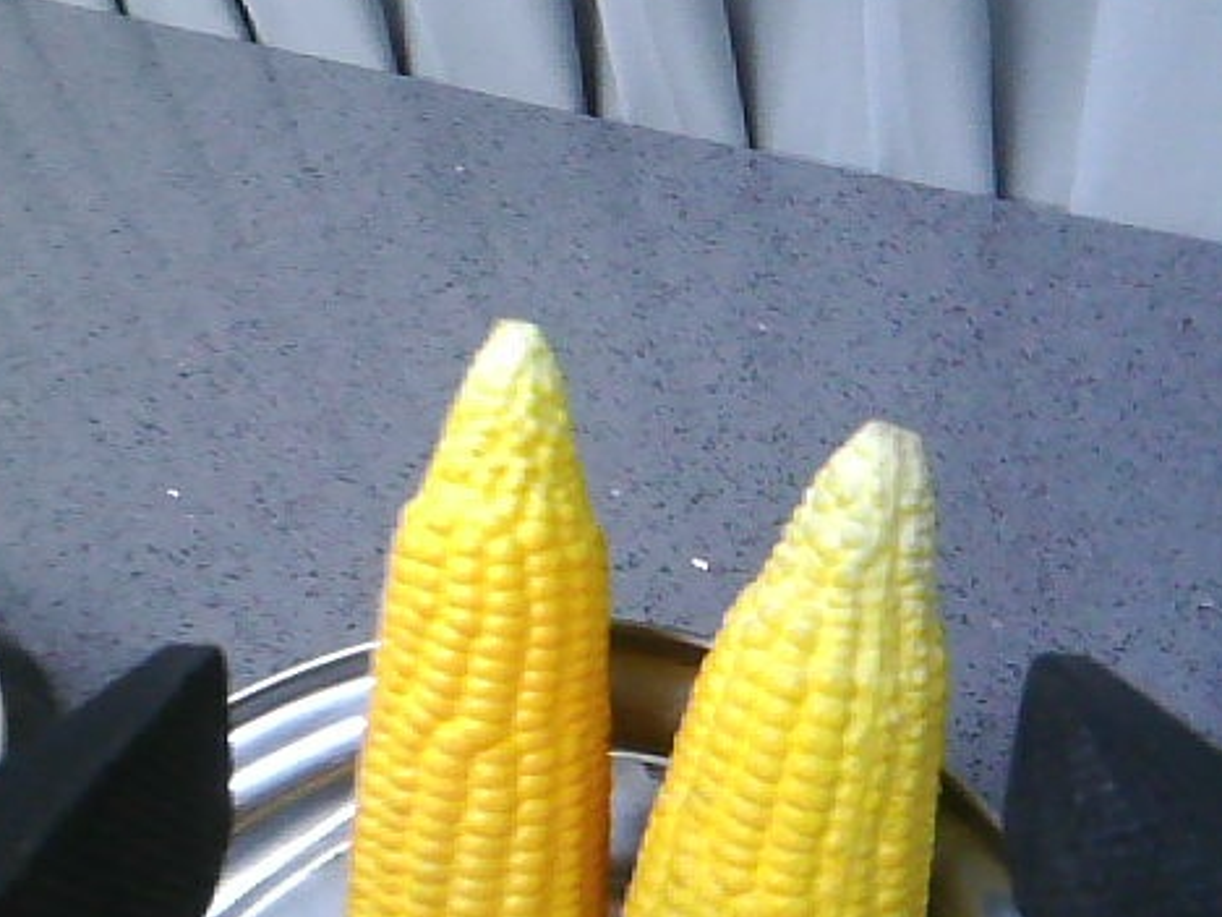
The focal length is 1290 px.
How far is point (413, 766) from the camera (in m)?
0.221
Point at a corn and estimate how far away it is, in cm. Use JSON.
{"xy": [779, 881], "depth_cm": 19.2}
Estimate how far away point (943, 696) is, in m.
0.202
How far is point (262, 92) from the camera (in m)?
0.720
